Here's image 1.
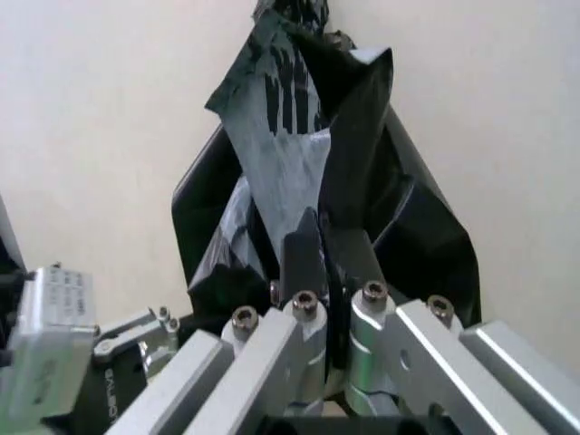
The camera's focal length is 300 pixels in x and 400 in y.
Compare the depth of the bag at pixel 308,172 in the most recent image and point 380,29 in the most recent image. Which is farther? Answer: point 380,29 in the most recent image
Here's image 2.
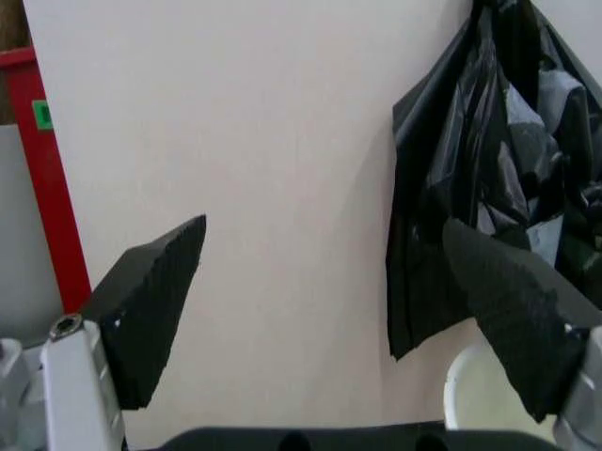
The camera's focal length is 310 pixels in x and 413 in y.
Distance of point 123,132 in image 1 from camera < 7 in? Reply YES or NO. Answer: NO
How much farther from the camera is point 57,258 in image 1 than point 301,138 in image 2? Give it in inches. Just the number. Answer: 4.6
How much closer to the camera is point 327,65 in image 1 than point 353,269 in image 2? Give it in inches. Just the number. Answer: 14.4
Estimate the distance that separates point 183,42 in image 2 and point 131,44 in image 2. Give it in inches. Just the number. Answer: 2.7
